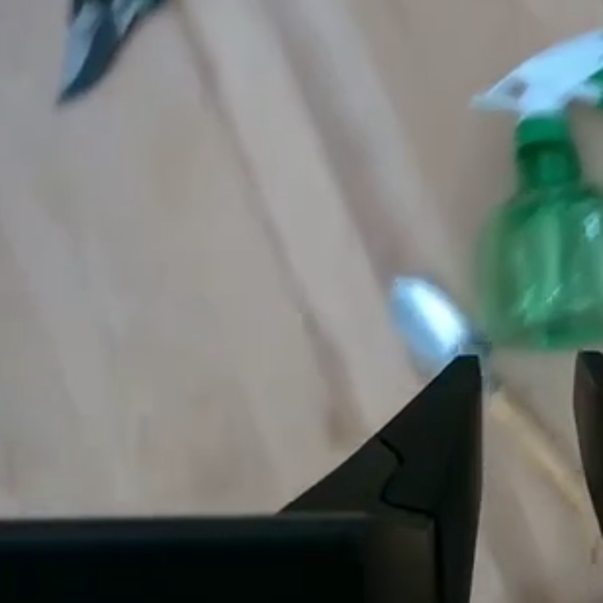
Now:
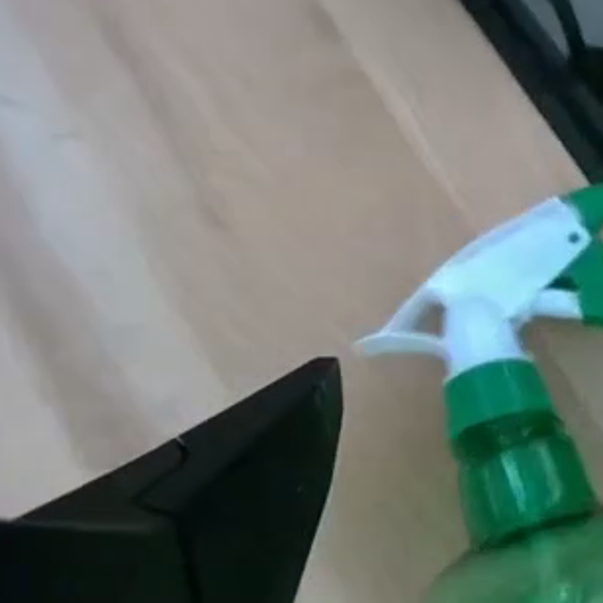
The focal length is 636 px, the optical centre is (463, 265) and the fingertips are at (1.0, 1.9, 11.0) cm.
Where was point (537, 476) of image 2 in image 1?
[555, 164]
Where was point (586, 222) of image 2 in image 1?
out of view
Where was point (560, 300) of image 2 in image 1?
[589, 90]
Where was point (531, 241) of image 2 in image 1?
[579, 53]
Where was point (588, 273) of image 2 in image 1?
out of view
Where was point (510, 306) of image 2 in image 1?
[560, 89]
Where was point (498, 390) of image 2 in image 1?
[545, 123]
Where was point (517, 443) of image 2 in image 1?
[549, 148]
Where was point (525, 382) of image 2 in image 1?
[559, 127]
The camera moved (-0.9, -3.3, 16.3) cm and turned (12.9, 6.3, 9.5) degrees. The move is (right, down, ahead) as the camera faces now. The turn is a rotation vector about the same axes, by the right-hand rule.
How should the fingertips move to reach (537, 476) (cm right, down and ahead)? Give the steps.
Same point in image 1: (555, 164)
Lens distortion: small
Corrected for the turn = (555, 164) rotated by (-12.9, -6.3, -9.5) degrees = (478, 300)
Parallax in y = 300 - 476 = -176 px
Pixels from centre = 300 - 265 = 35 px
Depth = (focal length * move down - pixels from centre * move ahead) / parallax = (636 * (-3.3) - 35 * 16.3) / (-176) = (-2098.8 - 570.5) / (-176) = -2669.3 / (-176) = 15.2 cm
Right of the camera = (x - centre x) * depth / focal length = (537 - 463) * 15.2 / 636 = 1.8 cm
Down from the camera = (y - centre y) * depth / focal length = (476 - 265) * 15.2 / 636 = 5.0 cm
From the fingertips = (right, down, depth) - fingertips = (1.8, 5.0, 15.2) - (1.0, 1.9, 11.0) = (0.8, 3.1, 4.2) cm
Would the fingertips close on that exact spot? no
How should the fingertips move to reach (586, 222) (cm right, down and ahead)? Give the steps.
Same point in image 1: out of view, so can't triangulate
Depth: about 19.0 cm
Right of the camera = (x - centre x) * depth / focal length = (586 - 463) * 19.0 / 636 = 3.7 cm
Down from the camera = (y - centre y) * depth / focal length = (222 - 265) * 19.0 / 636 = -1.3 cm
From the fingertips = (right, down, depth) - fingertips = (3.7, -1.3, 19.0) - (1.0, 1.9, 11.0) = (2.7, -3.2, 8.0) cm
Would the fingertips close on that exact spot? no
